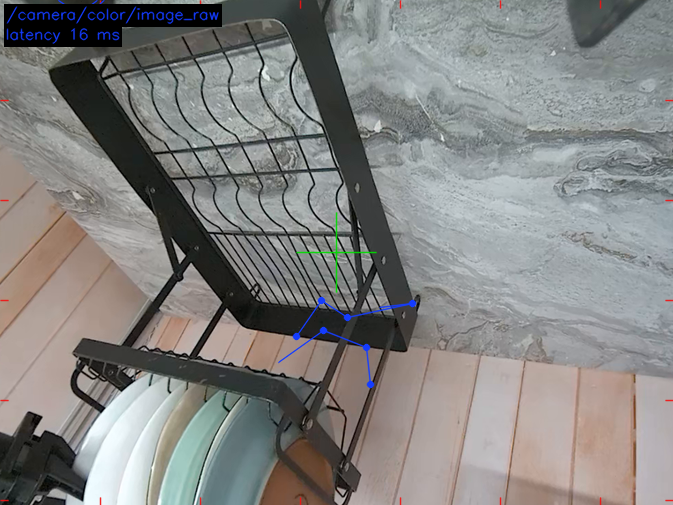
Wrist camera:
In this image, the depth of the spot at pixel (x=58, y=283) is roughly 861 millimeters.
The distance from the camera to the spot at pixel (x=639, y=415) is 562 millimeters.
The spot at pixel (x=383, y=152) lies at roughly 468 millimeters from the camera.
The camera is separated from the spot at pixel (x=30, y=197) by 821 millimeters.
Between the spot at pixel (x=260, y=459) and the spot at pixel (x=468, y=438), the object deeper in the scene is the spot at pixel (x=468, y=438).
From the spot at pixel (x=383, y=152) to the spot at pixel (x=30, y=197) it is 681 millimeters.
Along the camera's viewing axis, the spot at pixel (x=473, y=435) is 623 millimeters out.
